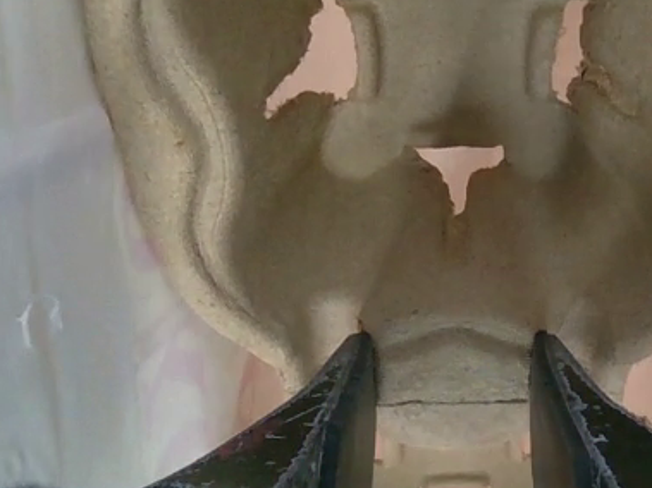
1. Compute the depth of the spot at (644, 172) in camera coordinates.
0.126 m
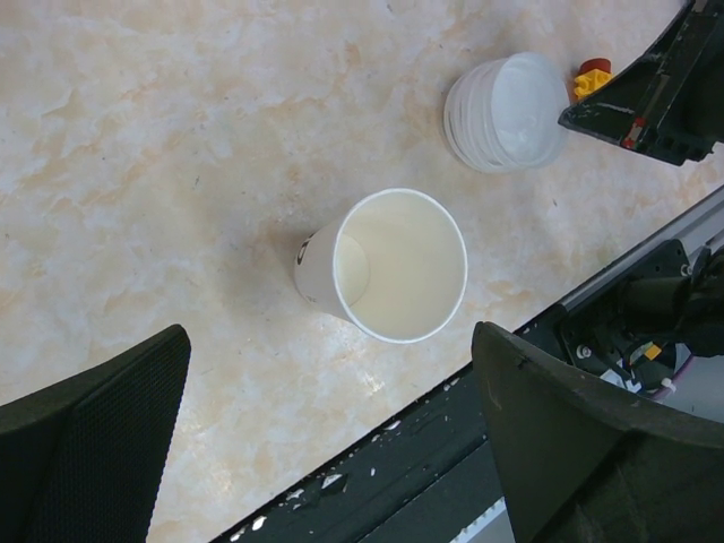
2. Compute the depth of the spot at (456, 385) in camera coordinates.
0.426 m
